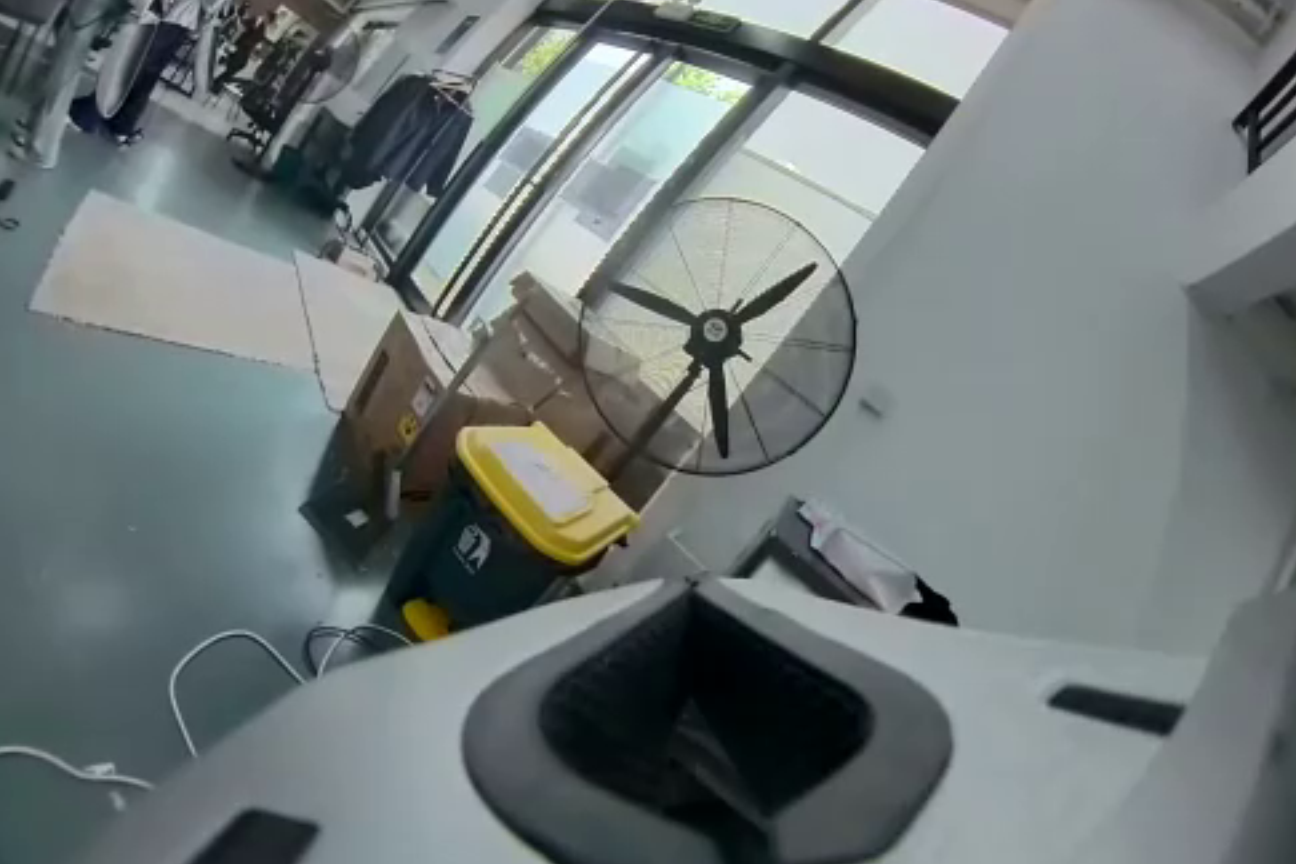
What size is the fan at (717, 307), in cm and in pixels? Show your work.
True span ≈ 79.4 cm
Endpoints: (715, 198), (721, 472)
Span in the image = √((721 − 715)² + (472 − 198)²) = 274 px
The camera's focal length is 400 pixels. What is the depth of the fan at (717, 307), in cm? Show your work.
Distance = focal length × true span ÷ span in the image = 400 × 79.4 ÷ 274 = 115.9 cm
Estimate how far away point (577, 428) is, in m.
1.518
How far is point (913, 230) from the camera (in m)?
1.310
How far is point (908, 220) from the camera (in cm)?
132.1
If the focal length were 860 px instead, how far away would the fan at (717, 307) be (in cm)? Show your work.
Distance = focal length × true span ÷ span in the image = 860 × 79.4 ÷ 274 = 249.2 cm
